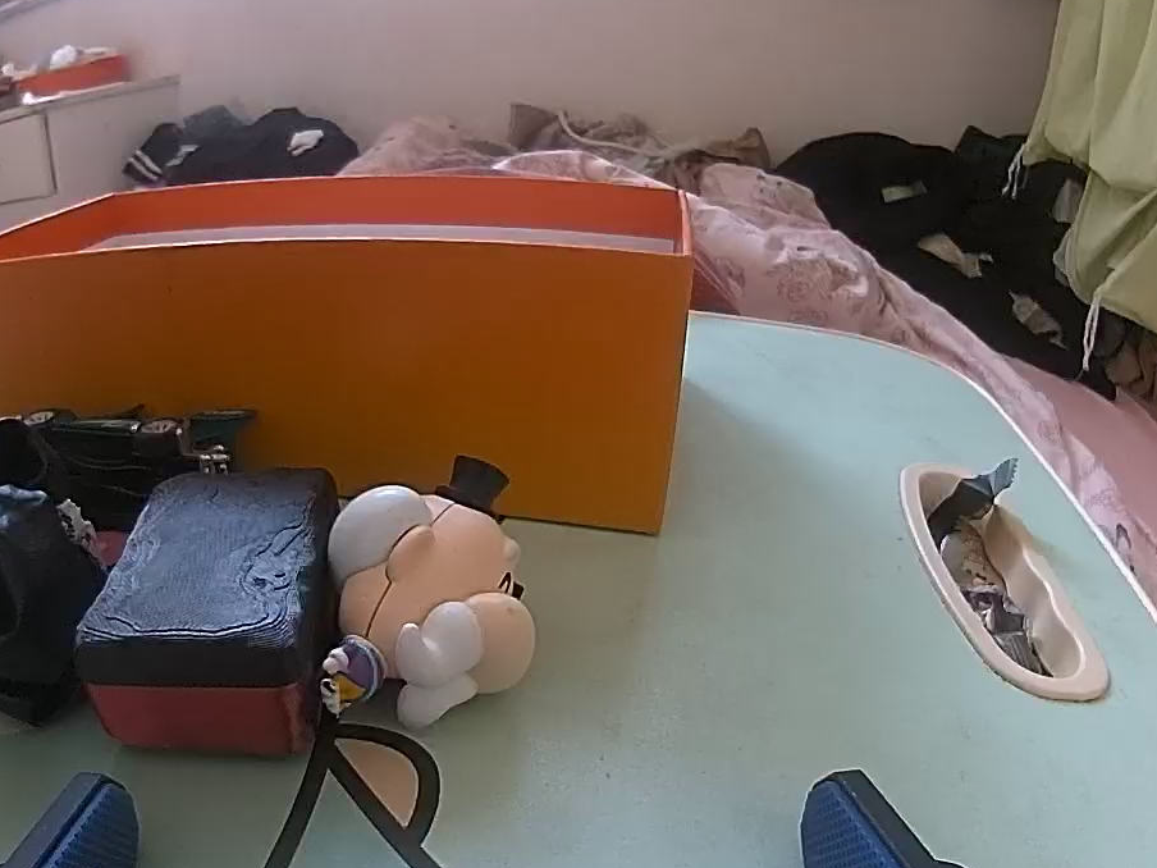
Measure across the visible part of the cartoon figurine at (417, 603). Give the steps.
Real size ≈ 3.9 cm
Edges: (397, 485), (438, 718)
Apparent size = √((438 − 397)² + (718 − 485)²) = 237 px
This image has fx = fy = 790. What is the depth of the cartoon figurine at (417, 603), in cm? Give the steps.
Depth = focal length × real size / apparent size = 790 × 3.9 / 237 = 13.0 cm
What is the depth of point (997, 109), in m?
1.00
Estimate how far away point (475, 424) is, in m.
0.18
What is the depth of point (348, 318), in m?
0.17
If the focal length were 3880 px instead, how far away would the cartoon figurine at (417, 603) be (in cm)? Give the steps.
Depth = focal length × real size / apparent size = 3880 × 3.9 / 237 = 63.8 cm
